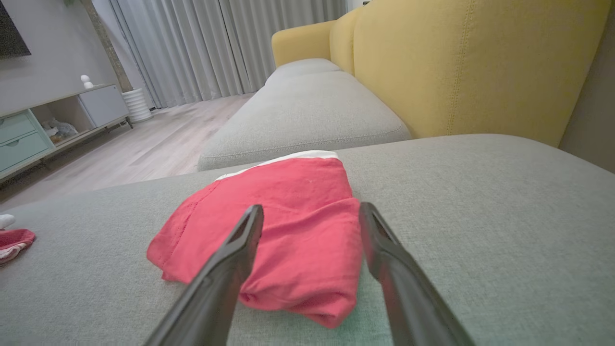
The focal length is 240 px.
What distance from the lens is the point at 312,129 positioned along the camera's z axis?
58.3cm

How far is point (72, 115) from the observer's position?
6.850 ft

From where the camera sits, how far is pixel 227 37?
3.098m

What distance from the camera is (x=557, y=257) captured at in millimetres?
172

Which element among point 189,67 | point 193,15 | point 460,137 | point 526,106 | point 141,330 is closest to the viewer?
point 141,330

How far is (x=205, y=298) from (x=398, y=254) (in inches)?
2.37

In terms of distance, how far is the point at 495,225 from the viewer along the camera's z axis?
20.8 cm

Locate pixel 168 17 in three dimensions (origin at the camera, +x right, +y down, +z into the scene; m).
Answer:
(-1.803, -2.260, 2.955)

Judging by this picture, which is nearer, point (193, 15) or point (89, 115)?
point (89, 115)

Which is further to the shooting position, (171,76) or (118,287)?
(171,76)

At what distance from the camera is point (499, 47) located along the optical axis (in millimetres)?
422

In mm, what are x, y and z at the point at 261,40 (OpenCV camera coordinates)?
(-623, -2035, 3131)

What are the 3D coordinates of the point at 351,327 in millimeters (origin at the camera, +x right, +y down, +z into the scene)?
(28, 88, 152)

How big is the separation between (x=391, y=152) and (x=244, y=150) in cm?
35.7

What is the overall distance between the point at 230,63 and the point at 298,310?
3.781 meters

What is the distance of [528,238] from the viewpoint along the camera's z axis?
0.190 metres

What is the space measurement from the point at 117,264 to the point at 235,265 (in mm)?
230

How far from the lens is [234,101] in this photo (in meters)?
3.010

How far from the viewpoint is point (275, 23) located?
303.2 centimetres

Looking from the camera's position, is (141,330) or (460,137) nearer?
(141,330)

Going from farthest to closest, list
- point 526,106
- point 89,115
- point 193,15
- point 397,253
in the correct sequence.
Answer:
point 193,15
point 89,115
point 526,106
point 397,253

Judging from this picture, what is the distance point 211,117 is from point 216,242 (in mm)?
2575

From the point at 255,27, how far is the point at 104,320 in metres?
3.694
